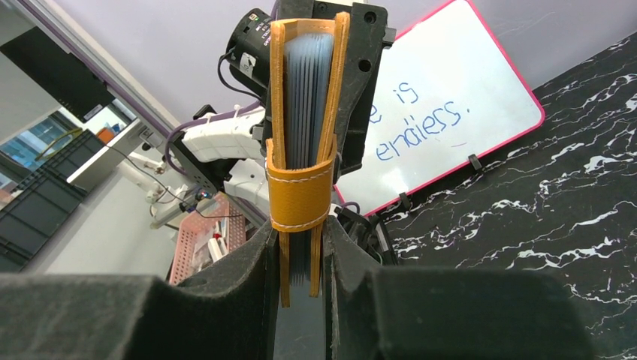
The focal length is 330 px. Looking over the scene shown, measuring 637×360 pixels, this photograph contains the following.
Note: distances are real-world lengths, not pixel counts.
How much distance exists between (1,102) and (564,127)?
11.631 ft

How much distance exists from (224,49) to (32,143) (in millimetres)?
2804

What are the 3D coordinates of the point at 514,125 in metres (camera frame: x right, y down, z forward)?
(0.366, -0.109, 0.606)

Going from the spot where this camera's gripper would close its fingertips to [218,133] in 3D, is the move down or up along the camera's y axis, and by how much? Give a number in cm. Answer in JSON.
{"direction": "up", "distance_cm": 8.4}

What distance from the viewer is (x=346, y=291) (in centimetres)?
6.1

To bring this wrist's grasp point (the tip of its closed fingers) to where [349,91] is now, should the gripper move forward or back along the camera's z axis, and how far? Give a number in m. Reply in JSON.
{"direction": "forward", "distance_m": 0.039}

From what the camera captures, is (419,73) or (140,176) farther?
(140,176)

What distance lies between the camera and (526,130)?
1.970ft

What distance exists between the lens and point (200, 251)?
0.98m

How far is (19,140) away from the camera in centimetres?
247.6

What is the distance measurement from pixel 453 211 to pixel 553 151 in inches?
7.82

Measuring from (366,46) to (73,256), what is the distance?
2586mm

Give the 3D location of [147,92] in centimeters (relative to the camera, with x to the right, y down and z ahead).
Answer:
(-36.8, -19.5, 69.4)

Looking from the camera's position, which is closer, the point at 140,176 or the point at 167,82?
the point at 167,82

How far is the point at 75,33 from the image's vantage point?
61.1cm

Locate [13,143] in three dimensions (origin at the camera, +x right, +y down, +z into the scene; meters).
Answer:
(-2.306, -0.301, 2.434)

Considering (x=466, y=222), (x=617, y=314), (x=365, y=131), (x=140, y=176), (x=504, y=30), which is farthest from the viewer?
(x=140, y=176)

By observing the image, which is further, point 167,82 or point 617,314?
point 167,82

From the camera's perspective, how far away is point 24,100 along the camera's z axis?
2666 mm

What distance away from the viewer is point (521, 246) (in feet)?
1.60

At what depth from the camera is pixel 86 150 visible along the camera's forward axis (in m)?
2.64

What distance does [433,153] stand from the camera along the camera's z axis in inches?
25.76

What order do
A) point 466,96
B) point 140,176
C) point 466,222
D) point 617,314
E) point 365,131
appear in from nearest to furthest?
point 365,131, point 617,314, point 466,222, point 466,96, point 140,176

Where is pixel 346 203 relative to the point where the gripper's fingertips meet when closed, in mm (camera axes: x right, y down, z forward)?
(67, 26, 551)

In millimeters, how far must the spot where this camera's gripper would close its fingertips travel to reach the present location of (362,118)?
98

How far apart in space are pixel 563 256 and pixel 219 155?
506mm

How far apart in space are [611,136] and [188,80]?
78.9cm
